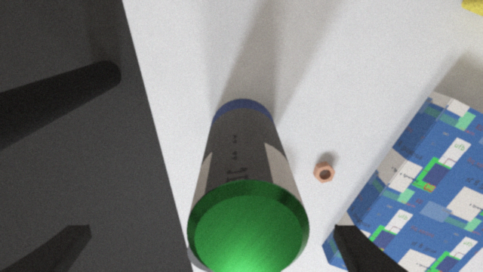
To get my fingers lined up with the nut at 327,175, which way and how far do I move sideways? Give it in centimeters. right: 9 cm
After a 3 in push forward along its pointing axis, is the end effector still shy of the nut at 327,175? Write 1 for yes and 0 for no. 1
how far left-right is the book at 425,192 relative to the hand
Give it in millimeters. right: 166 mm
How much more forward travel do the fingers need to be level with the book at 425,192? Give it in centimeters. 13 cm
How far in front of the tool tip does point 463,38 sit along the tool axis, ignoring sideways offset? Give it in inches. 6 in
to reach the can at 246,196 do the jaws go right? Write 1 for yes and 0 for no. 1
